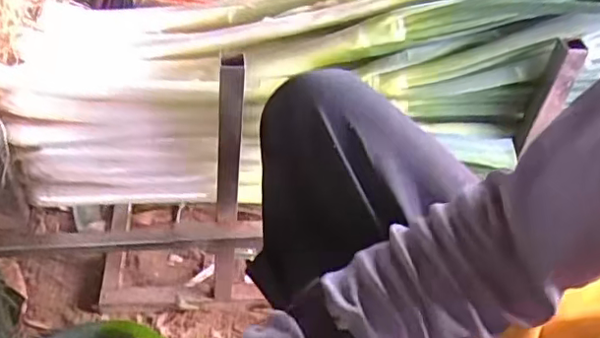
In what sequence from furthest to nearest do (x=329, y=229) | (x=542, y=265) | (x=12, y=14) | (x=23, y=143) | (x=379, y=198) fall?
(x=12, y=14) → (x=23, y=143) → (x=329, y=229) → (x=379, y=198) → (x=542, y=265)

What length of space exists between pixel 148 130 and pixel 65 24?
214 mm

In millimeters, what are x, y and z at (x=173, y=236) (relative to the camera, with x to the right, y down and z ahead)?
(-151, 81, 708)

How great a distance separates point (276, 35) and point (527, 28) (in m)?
0.280

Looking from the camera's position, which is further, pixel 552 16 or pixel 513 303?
pixel 552 16

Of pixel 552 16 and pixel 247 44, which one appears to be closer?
pixel 552 16

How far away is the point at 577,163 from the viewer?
33.0 cm

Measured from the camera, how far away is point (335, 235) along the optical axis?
590mm

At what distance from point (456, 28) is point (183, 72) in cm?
31.0

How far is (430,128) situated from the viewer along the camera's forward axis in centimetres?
68.3

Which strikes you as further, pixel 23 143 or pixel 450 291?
pixel 23 143

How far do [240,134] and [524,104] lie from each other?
33.2 centimetres

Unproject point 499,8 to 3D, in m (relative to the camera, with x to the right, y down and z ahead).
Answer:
(0.218, -0.175, 0.621)

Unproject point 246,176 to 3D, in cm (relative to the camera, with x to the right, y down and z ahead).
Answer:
(-6.7, 0.9, 73.4)

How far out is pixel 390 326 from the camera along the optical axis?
14.01 inches

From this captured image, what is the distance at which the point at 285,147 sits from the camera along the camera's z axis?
1.757 feet

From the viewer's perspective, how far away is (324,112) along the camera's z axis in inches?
19.37

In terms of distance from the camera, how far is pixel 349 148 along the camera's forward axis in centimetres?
48.6

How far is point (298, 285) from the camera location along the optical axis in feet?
2.070

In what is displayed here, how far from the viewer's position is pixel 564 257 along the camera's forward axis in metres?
0.346

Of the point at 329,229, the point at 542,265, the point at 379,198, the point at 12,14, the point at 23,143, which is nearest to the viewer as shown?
the point at 542,265

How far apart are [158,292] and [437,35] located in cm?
53.5

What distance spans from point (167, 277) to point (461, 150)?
52.5 cm
